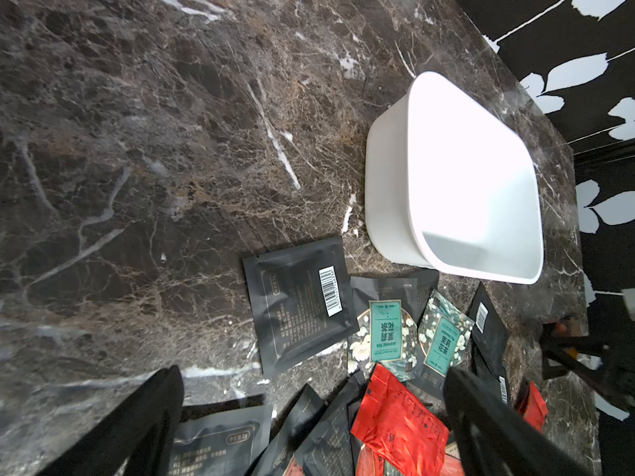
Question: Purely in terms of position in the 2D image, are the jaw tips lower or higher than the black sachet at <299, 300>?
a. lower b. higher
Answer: a

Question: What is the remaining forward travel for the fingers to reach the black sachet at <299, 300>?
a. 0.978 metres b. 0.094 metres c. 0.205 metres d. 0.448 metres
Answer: b

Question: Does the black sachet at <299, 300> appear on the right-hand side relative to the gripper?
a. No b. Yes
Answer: a

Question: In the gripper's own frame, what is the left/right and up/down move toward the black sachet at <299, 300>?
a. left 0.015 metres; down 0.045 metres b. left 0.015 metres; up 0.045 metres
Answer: a

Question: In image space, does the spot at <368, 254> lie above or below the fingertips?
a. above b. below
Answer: a

